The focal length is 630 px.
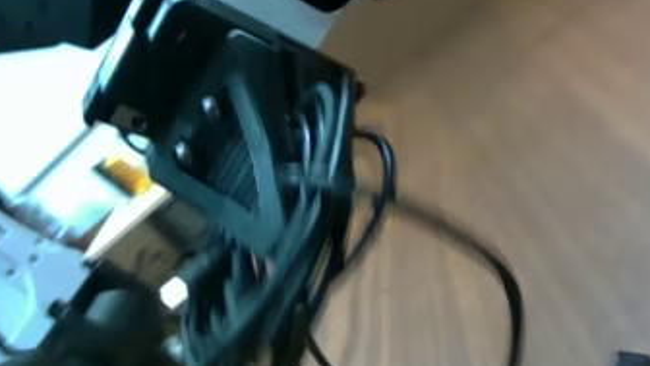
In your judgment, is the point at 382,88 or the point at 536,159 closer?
the point at 536,159

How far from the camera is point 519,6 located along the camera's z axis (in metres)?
0.739

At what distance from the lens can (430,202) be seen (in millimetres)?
552

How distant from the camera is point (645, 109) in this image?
42.4cm

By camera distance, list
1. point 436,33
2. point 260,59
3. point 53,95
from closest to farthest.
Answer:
point 260,59 < point 436,33 < point 53,95

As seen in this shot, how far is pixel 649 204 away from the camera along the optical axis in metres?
0.359

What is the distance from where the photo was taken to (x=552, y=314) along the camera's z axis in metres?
0.355

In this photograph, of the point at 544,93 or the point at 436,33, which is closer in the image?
the point at 544,93

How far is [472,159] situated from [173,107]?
1.208 feet

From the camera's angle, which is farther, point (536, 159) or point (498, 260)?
point (536, 159)

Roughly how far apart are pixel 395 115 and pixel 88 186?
2.252 metres

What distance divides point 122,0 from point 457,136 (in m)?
0.384

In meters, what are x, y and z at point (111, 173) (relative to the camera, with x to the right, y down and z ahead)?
(-0.858, -0.042, 2.547)

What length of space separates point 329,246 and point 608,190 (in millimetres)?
263

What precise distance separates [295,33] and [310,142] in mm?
60

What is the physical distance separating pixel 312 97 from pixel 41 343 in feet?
0.980

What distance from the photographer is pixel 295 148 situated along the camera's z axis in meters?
0.203

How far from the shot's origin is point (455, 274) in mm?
448

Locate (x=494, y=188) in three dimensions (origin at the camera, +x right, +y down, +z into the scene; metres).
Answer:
(0.134, 0.004, 0.493)

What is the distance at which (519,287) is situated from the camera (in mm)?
389

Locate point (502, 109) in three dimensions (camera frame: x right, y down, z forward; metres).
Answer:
(0.166, -0.069, 0.579)

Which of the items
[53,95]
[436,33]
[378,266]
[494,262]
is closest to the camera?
[494,262]

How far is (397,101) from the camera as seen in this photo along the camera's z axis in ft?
2.667
